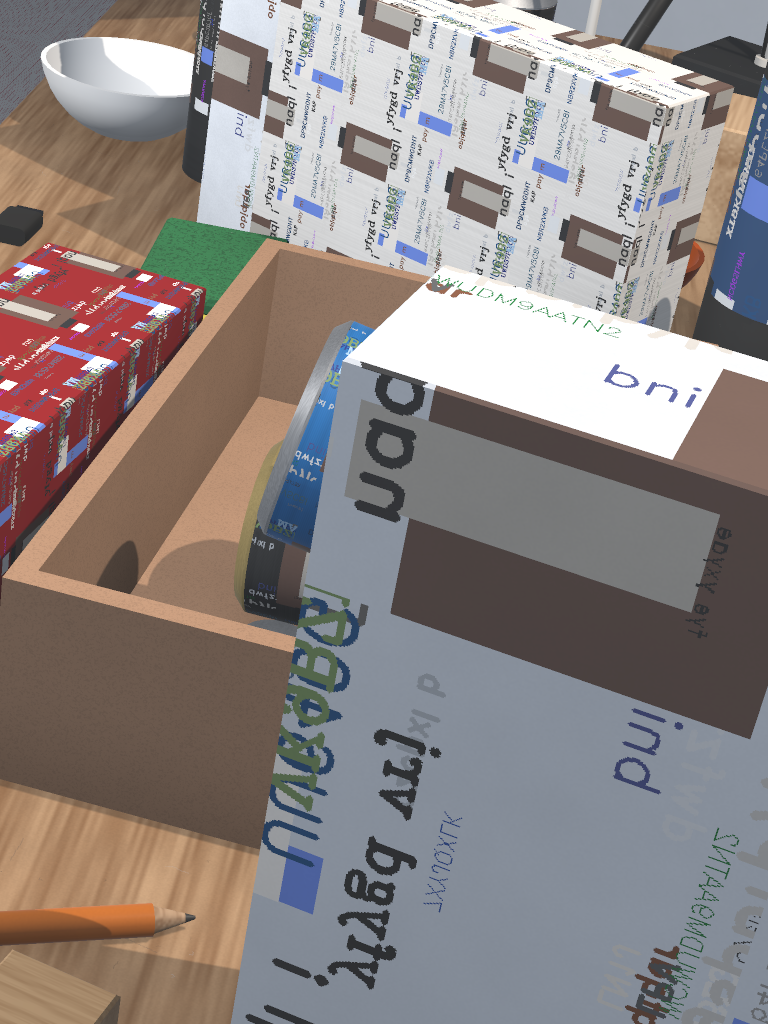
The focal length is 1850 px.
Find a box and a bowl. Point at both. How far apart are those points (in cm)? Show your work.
Box: at (487, 149), depth ≈ 81.9 cm
Bowl: at (125, 76), depth ≈ 114.3 cm
Difference across the image ≈ 23.3 cm
Depth difference = 114.3 - 81.9 = 32.4 cm
Distance = √(difference across the image² + depth difference²) = √(23.3² + 32.4²) = 39.9 cm
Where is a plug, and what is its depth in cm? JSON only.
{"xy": [19, 224], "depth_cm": 93.8}
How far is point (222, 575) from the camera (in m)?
0.699
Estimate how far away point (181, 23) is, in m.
1.322
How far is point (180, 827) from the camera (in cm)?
57.6
